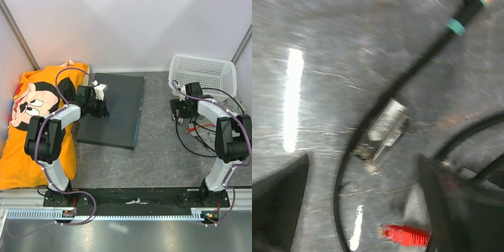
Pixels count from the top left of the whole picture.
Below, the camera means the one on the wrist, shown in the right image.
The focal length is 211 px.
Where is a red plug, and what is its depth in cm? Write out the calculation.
Position in the image: (407, 234)
Edges: (402, 245), (406, 225)
Span in the image = √((406 - 402)² + (245 - 225)²) = 20 px
True span ≈ 1.6 cm
Distance from the camera = focal length × true span / span in the image = 211 × 1.6 / 20 = 16.9 cm
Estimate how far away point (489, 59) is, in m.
0.15
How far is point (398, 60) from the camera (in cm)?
15.2
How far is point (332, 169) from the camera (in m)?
0.19
